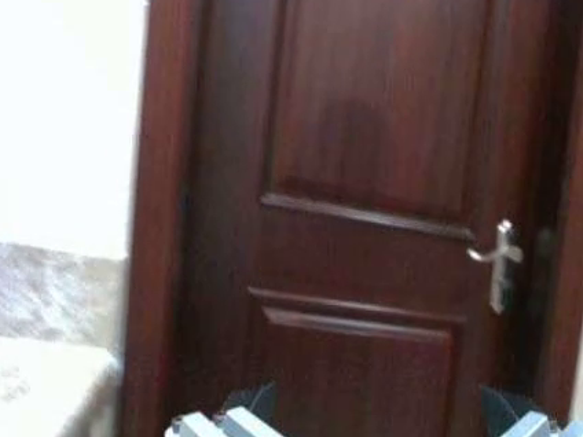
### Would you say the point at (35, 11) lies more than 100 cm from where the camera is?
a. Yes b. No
b

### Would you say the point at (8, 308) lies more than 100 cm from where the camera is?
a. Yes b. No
b

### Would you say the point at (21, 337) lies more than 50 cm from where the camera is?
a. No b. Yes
b

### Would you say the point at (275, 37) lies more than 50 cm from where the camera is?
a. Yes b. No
a

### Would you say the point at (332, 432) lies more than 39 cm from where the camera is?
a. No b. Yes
b

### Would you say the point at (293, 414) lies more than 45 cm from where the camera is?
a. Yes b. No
a

